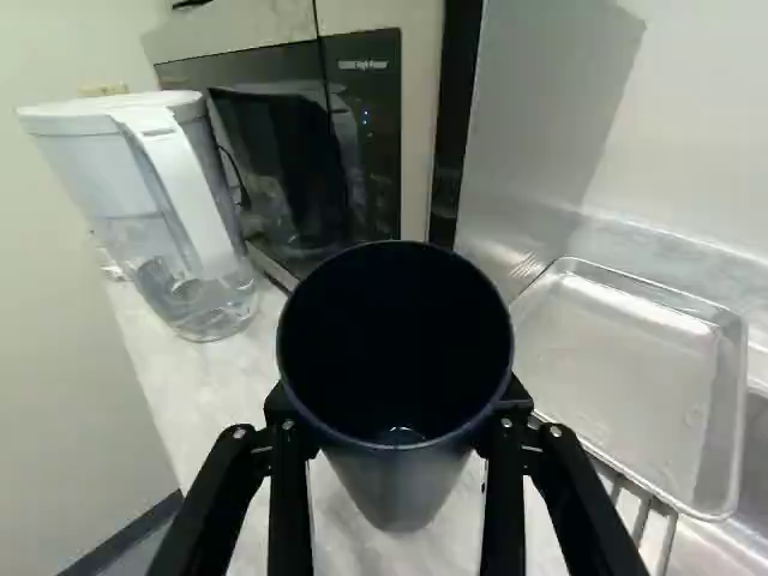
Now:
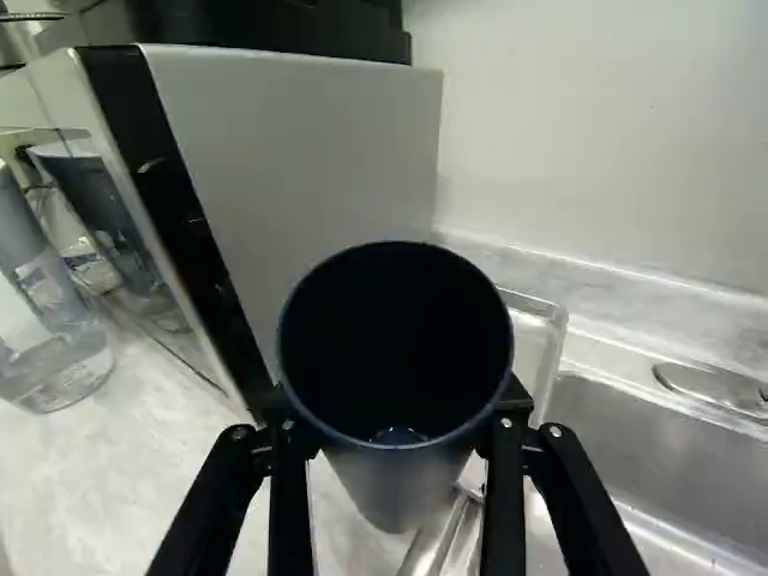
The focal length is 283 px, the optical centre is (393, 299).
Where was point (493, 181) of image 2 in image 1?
[670, 158]
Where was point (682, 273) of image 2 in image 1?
out of view
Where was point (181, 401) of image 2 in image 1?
hidden
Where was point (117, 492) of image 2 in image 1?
hidden
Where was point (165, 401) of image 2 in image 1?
hidden
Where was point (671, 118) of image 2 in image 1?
out of view
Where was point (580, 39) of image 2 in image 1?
out of view
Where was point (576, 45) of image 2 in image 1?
out of view
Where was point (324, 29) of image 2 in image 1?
out of view
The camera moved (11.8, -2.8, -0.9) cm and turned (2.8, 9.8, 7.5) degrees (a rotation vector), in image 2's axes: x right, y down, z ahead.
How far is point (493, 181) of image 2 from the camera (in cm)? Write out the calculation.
In image 1: (670, 158)
Lens distortion: too large to triangulate
Estimated depth ~ 43.2 cm
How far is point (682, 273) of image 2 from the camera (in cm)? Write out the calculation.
In image 1: out of view, so can't triangulate
Estimated depth ~ 36.3 cm
